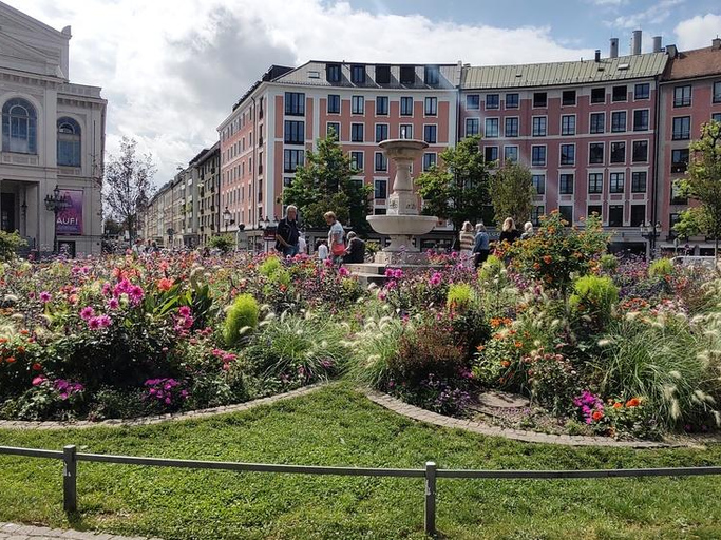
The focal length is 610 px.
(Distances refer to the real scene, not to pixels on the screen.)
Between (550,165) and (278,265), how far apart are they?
5095 centimetres

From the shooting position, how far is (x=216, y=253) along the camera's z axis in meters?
22.5

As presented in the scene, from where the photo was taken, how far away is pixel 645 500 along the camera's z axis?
419cm

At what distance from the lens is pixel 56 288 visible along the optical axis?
10007 mm

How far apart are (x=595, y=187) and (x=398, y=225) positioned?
47.4 meters

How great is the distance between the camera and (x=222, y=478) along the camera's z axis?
14.7ft

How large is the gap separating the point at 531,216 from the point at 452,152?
915 cm

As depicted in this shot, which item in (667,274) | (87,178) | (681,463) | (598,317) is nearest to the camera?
(681,463)

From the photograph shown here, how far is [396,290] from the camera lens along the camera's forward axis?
30.0ft

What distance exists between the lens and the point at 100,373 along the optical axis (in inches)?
249

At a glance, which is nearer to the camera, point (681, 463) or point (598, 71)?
point (681, 463)

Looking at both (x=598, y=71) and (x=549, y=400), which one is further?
(x=598, y=71)

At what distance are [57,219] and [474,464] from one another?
49.2 m

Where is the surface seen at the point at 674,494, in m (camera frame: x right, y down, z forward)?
(2.20, 1.58, 4.29)

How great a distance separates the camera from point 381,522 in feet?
12.6

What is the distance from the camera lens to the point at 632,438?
17.6 feet

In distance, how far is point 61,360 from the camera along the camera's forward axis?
6.20 m

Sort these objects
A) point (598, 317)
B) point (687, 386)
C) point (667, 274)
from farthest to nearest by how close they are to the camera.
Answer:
point (667, 274)
point (598, 317)
point (687, 386)

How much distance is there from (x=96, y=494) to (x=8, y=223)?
51.1 meters

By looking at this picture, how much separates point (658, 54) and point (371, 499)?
61.6 meters

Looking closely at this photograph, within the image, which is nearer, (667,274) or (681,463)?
(681,463)

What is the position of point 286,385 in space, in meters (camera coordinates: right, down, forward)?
(-0.82, 1.28, 6.80)

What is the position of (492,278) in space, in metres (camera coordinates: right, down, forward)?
(2.49, 0.17, 11.52)
